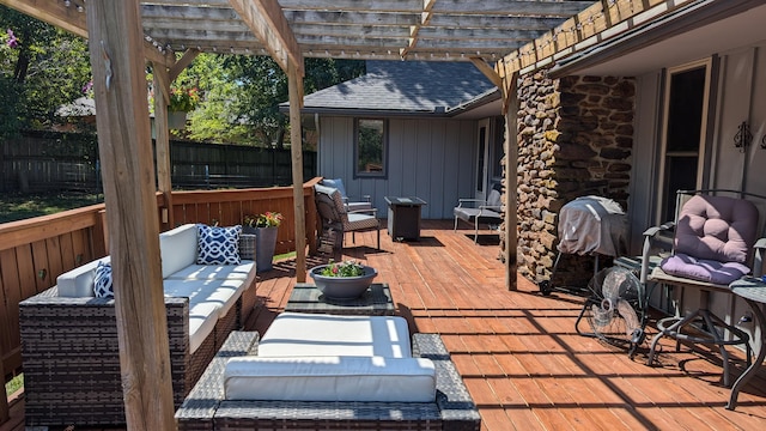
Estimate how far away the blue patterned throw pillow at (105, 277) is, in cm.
270.1
